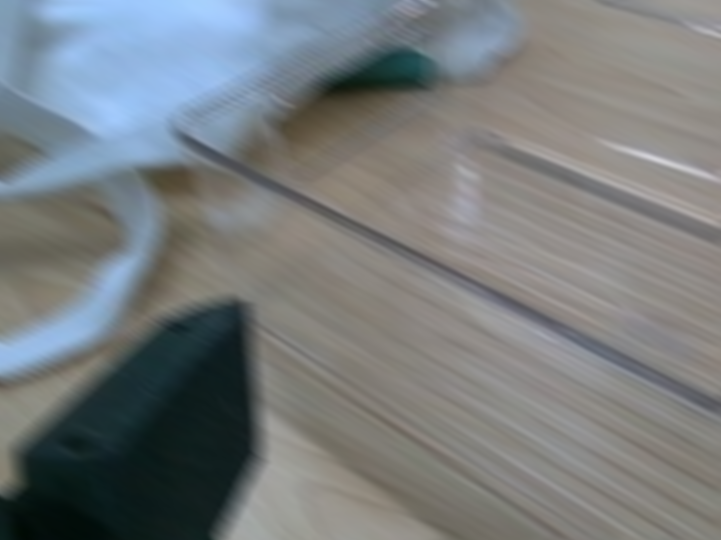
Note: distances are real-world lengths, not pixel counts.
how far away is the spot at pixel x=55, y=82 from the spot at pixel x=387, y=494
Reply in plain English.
The actual distance between the spot at pixel x=387, y=494 and the spot at pixel x=55, y=82 is close to 11.2 in.
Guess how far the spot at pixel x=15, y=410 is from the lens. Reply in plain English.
From the look of it, the spot at pixel x=15, y=410 is 9.8 in from the camera.
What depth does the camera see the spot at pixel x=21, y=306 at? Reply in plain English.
Looking through the camera, the spot at pixel x=21, y=306 is about 11.3 in away.
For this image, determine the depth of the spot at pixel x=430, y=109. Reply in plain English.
The camera sees the spot at pixel x=430, y=109 at a depth of 14.4 in.
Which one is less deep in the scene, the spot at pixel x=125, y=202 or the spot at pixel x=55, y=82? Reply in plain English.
Of the spot at pixel x=125, y=202 and the spot at pixel x=55, y=82, nearest the camera position is the spot at pixel x=125, y=202.
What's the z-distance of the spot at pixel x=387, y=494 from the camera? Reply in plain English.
The spot at pixel x=387, y=494 is at a depth of 8.2 in.
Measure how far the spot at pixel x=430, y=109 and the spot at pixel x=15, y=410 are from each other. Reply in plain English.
Going straight from the spot at pixel x=430, y=109 to the spot at pixel x=15, y=410 covers 8.9 in.
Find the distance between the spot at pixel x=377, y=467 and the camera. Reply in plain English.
The camera is separated from the spot at pixel x=377, y=467 by 8.4 in.
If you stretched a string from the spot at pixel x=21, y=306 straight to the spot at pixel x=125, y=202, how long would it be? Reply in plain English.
distance from the spot at pixel x=21, y=306 to the spot at pixel x=125, y=202 is roughly 2.2 in
